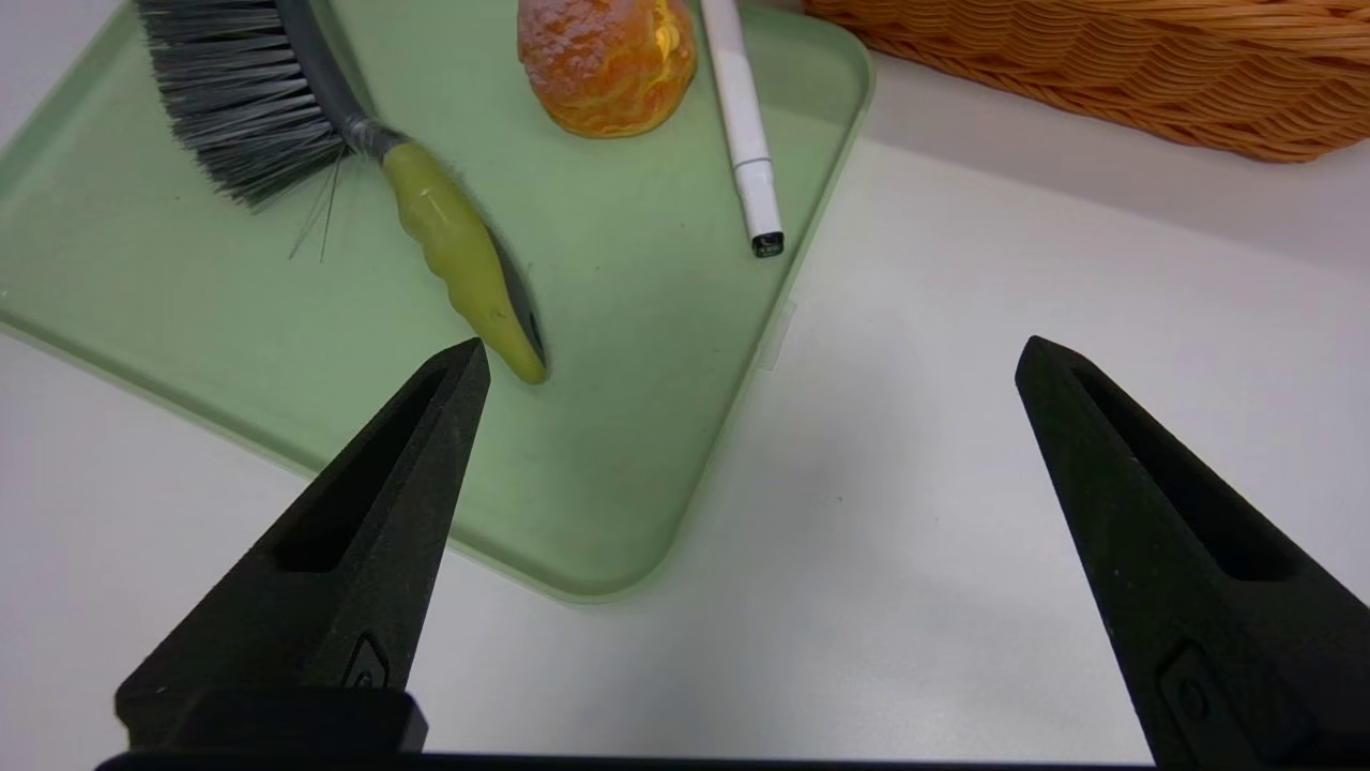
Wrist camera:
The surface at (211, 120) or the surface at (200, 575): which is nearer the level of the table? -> The surface at (200, 575)
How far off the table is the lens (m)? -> About 0.258 metres
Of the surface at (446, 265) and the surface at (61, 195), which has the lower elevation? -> The surface at (61, 195)
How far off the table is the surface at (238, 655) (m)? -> About 0.194 metres
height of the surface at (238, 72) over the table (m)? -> About 0.043 metres
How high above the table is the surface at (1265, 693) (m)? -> About 0.188 metres
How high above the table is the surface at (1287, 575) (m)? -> About 0.181 metres
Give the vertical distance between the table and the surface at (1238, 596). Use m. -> About 0.184 metres
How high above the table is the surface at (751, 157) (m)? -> About 0.021 metres
